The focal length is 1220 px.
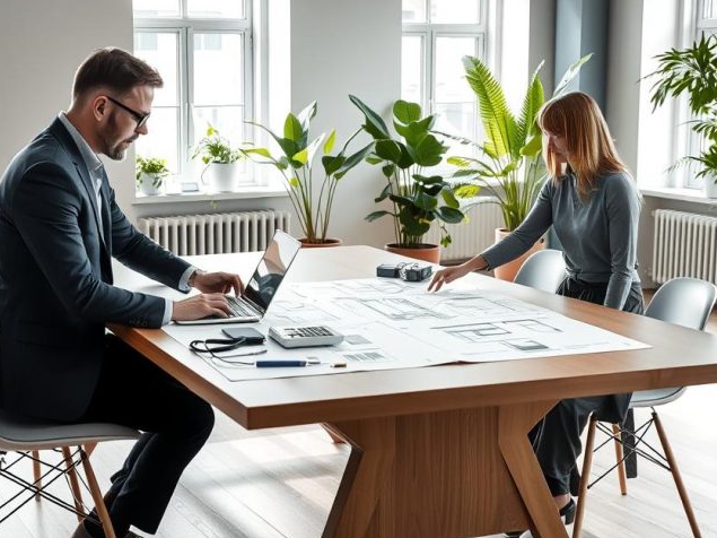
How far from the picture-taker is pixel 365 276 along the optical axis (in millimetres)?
4138

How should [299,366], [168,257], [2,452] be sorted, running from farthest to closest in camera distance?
[168,257] > [2,452] > [299,366]

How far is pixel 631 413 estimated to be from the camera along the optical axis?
13.2 feet

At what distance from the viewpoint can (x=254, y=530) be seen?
12.6 feet

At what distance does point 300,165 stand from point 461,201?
1230mm

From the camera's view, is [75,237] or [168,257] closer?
[75,237]

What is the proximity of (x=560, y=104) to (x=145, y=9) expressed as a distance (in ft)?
13.2

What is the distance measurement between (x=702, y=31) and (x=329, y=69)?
242cm

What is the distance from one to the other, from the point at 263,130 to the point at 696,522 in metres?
4.61

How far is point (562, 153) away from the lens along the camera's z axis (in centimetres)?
410

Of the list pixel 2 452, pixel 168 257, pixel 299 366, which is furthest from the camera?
pixel 168 257

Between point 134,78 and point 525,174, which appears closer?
point 134,78

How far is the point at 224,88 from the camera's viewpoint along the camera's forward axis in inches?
304

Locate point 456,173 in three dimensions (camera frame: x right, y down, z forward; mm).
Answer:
(614, -597, 7612)

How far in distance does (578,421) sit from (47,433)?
5.00 ft

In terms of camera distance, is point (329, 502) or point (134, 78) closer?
point (134, 78)

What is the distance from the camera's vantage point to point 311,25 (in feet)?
24.6

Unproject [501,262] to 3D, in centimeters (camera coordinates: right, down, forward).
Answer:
(49, -2, 418)

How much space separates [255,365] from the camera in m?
2.78

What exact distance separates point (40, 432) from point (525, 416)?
1.24 m

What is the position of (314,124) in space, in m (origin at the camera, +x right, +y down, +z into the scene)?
(-0.28, -0.90, 7.59)

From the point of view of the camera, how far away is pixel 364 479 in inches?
113

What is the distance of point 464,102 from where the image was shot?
8.72 metres
